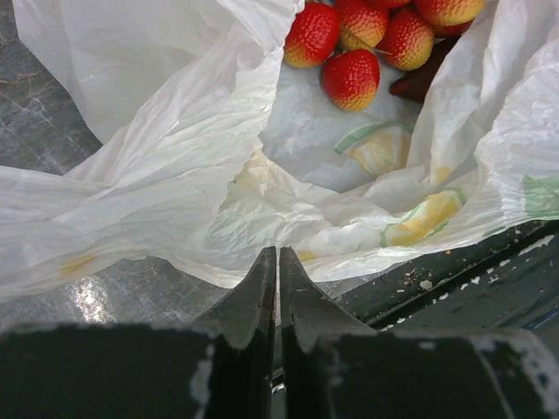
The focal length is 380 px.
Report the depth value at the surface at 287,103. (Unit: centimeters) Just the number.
25.1
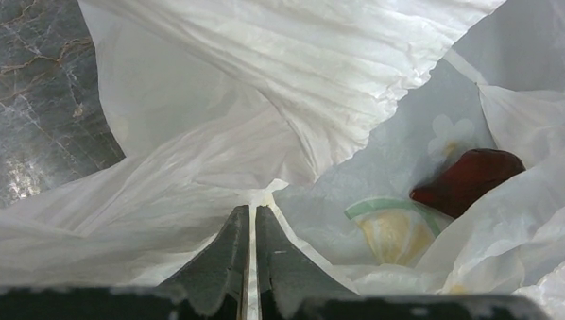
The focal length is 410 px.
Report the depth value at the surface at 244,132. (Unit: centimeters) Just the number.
17.5
